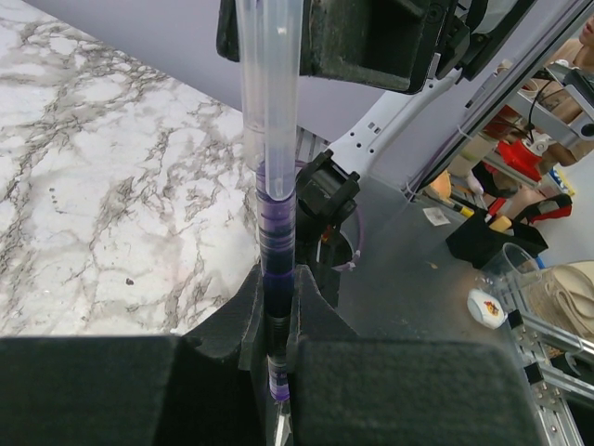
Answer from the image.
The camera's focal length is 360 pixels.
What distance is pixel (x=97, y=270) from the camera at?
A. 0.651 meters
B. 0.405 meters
B. 0.405 meters
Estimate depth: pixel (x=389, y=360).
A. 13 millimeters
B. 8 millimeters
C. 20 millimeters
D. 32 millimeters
D. 32 millimeters
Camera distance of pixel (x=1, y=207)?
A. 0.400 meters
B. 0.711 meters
A. 0.400 meters
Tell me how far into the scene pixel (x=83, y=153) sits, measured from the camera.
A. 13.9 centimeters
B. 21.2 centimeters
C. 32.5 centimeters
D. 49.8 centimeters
D. 49.8 centimeters
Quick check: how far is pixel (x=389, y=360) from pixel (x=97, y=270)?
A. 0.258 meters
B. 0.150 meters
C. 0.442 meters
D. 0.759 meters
C. 0.442 meters
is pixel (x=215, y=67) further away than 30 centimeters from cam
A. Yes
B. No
A. Yes
